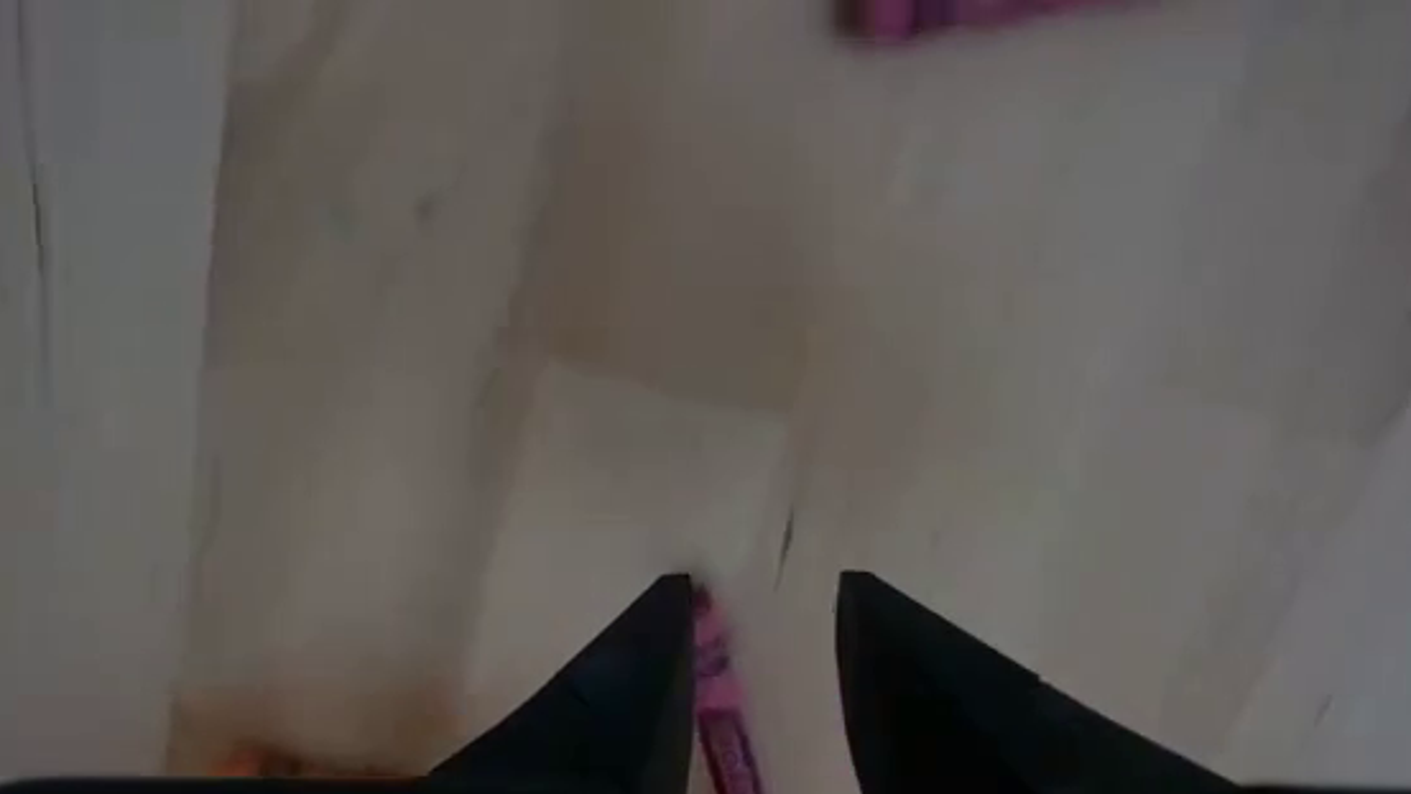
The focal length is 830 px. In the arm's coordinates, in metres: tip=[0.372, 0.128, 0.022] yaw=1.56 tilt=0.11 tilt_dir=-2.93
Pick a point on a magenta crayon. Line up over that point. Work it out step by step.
Magenta crayon: pixel (723, 741)
Where the gripper would land: (745, 530)
Offset right in the image ≈ -0.003 m
Offset up in the image ≈ -0.040 m
Image right, in the arm's axes = (cos(yaw), sin(yaw)) = (cos(1.56), sin(1.56)) = (0.011, 1.000)
Image up, in the arm's axes = (-sin(yaw), cos(yaw)) = (-1.000, 0.011)
Move = offset right × image right + offset up × image up = -0.003 × (0.011, 1.000) + (-0.040) × (-1.000, 0.011) = (0.040, -0.003) m
Target = tip + move = (0.372, 0.128) + (0.040, -0.003) = (0.412, 0.125) m
Distance to move = √(0.040² + (-0.003)²) = 0.040 m
Already lined up (within 0.02 m)? 0.040 ≥ 0.02, so no
